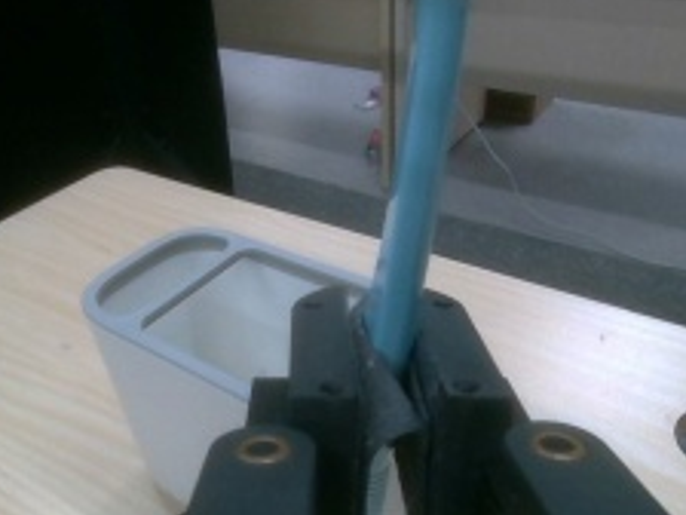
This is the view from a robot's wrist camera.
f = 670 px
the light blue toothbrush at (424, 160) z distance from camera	8.1 cm
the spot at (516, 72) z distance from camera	157.1 cm
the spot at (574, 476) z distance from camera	6.5 cm
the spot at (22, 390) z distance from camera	37.8 cm
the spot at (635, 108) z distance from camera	147.3 cm
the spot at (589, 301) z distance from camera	42.9 cm
